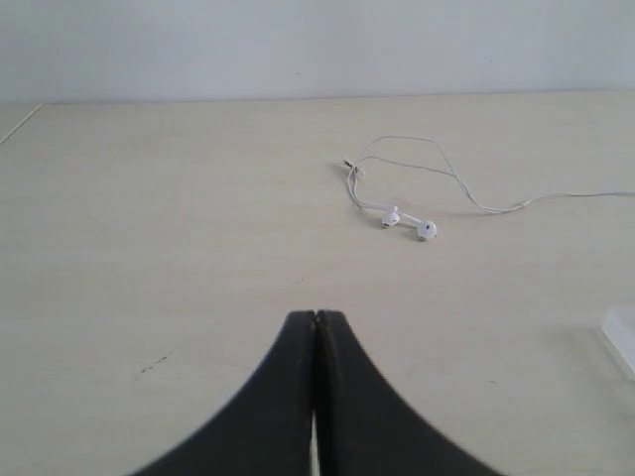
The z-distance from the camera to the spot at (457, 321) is 14 in.
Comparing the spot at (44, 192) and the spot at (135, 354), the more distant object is the spot at (44, 192).
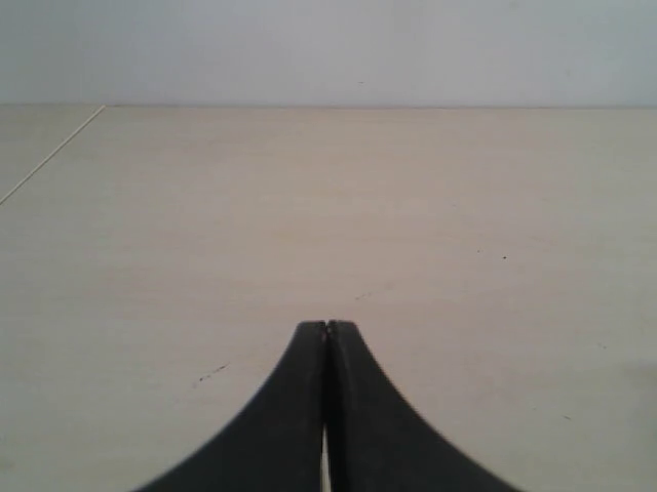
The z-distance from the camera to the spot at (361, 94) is 27 in.
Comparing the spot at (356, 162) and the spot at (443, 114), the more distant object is the spot at (443, 114).
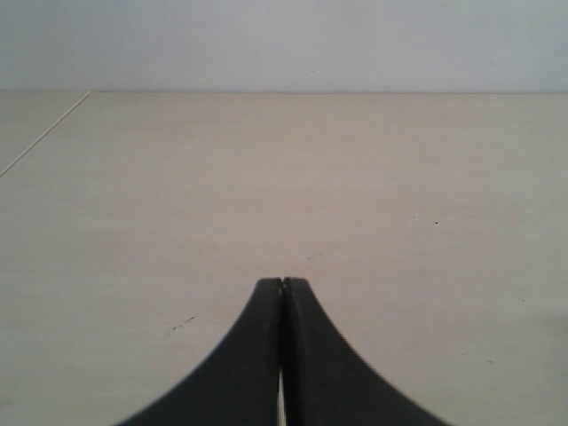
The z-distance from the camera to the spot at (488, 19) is 24 in.
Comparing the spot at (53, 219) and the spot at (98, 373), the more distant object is the spot at (53, 219).
